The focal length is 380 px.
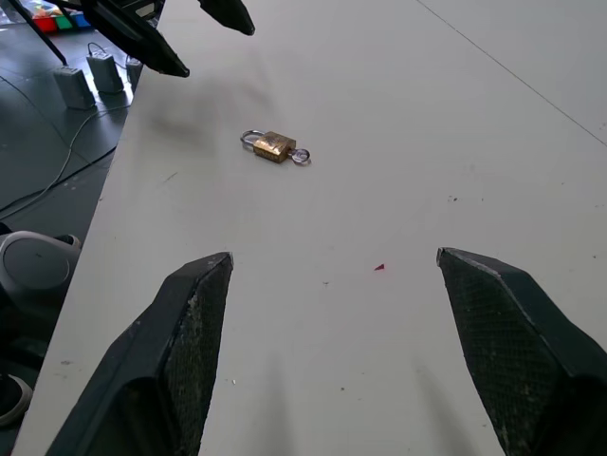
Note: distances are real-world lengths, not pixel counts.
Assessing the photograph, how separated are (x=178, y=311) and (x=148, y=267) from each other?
0.14m

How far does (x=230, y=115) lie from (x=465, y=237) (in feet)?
0.66

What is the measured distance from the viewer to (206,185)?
0.25 m

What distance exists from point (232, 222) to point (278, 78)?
187mm

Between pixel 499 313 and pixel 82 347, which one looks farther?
pixel 82 347

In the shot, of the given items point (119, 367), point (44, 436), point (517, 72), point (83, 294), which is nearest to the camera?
point (119, 367)

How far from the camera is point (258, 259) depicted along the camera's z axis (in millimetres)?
204

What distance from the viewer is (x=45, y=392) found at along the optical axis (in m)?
0.16

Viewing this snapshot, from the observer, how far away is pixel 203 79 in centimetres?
34.4

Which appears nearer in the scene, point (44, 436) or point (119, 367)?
point (119, 367)

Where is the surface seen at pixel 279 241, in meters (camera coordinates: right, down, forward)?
(-0.011, 0.007, 0.213)

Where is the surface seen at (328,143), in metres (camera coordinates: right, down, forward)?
(0.023, -0.063, 0.279)

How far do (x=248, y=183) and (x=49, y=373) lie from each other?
0.15 m

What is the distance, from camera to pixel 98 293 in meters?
0.19

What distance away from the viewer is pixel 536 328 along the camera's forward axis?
0.06m

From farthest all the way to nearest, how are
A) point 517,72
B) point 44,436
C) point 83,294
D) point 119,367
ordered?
point 517,72
point 83,294
point 44,436
point 119,367

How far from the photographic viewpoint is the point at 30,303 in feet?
1.05

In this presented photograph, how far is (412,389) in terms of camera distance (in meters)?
0.15

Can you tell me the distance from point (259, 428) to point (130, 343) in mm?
100

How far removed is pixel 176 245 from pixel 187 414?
15.3 centimetres

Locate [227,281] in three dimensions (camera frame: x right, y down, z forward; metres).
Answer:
(-0.019, 0.014, 0.099)

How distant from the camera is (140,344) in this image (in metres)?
0.06

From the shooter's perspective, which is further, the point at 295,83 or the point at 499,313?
the point at 295,83
